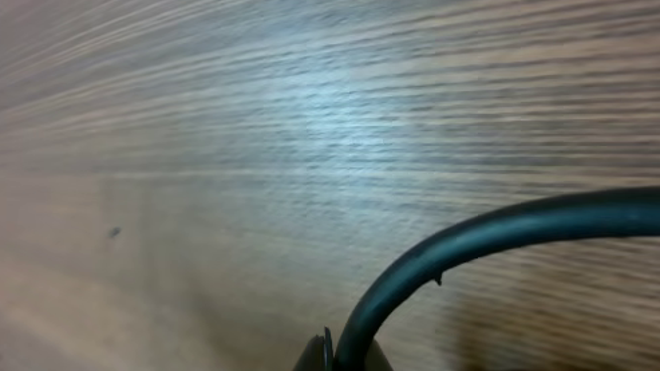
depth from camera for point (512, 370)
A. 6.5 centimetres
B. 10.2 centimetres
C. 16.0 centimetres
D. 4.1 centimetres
B. 10.2 centimetres
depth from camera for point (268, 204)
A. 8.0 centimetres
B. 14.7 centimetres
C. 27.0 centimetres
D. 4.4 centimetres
B. 14.7 centimetres
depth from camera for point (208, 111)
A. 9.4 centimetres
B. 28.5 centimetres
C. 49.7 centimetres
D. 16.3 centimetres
D. 16.3 centimetres
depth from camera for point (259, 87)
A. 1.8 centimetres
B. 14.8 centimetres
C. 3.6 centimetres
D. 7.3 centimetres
B. 14.8 centimetres
